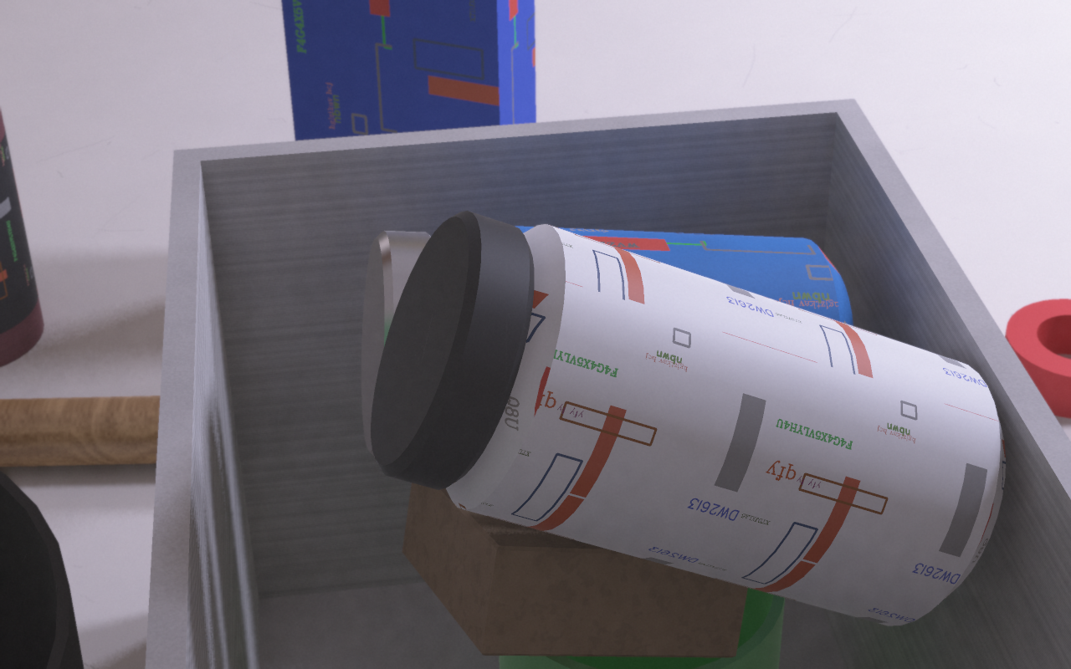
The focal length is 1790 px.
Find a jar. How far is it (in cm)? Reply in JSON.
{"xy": [686, 421], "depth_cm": 37.5}
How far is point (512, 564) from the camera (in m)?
0.42
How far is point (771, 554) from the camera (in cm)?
39.3
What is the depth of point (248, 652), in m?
0.53
